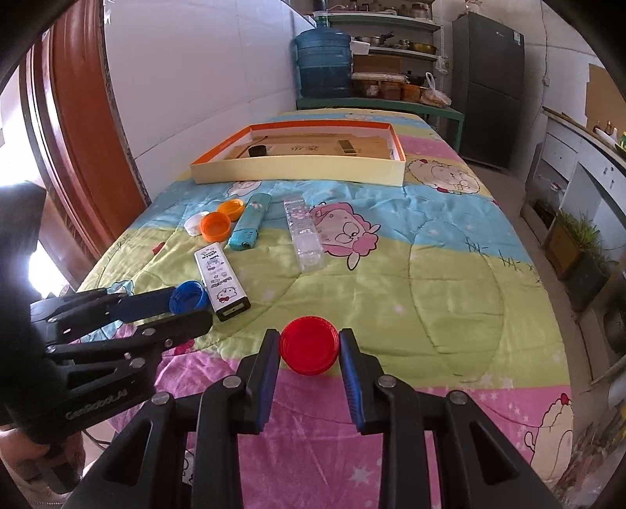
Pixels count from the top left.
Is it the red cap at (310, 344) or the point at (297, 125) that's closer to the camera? the red cap at (310, 344)
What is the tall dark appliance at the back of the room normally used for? Keeping food cold
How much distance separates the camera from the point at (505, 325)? roughly 132 mm
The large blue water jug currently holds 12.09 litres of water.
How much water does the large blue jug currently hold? 12.09 litres
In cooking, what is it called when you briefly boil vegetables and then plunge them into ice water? Blanching
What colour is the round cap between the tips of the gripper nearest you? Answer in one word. Red
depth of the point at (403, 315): roughly 149 mm
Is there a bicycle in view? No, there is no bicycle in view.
